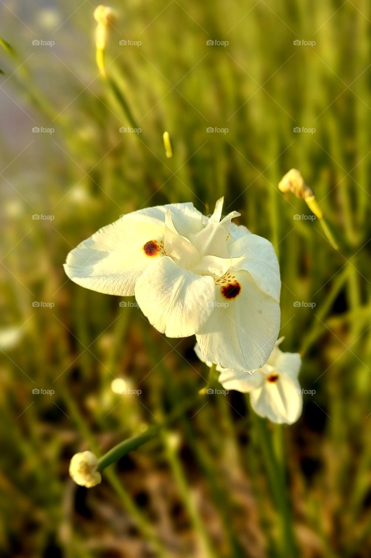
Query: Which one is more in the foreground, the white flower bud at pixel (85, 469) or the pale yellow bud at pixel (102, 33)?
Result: The white flower bud
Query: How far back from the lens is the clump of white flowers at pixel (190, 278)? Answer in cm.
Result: 20.7 cm
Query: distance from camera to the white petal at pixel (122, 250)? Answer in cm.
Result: 22.1 cm
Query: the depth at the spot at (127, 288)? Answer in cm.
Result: 21.0 cm
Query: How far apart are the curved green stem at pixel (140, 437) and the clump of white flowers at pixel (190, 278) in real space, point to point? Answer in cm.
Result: 4.7 cm
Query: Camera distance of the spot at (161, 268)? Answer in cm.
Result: 20.6 cm
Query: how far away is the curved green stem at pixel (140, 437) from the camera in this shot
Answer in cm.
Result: 21.6 cm
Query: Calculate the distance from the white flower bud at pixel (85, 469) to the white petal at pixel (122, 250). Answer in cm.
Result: 6.1 cm
